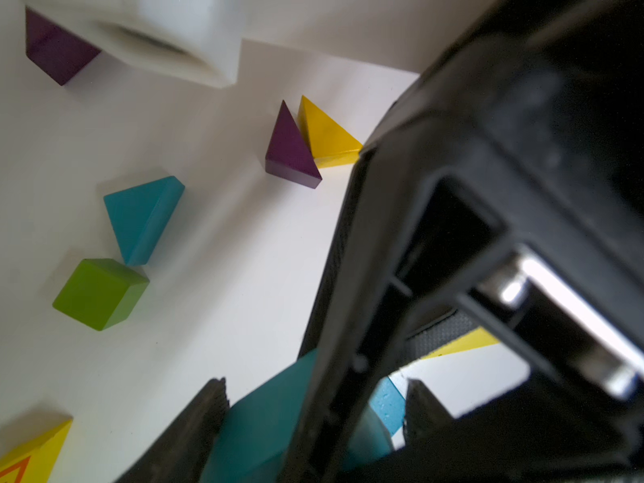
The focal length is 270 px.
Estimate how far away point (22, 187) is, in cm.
17.8
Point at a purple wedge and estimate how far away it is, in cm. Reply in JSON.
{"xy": [290, 146], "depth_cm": 18.8}
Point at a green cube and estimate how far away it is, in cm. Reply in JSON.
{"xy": [100, 293], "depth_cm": 15.8}
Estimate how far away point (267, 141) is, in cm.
21.1
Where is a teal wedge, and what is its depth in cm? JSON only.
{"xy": [141, 217], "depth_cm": 16.5}
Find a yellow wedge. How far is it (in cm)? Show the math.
Location: (327, 133)
Edges: (310, 150), (335, 121)
Apparent span = sqrt((335 - 310)^2 + (150 - 121)^2) = 38 px
Physical span: about 2.7 cm
Depth = focal length * physical span / apparent span = 270 * 2.7 / 38 = 19.2 cm
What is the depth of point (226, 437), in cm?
8.1
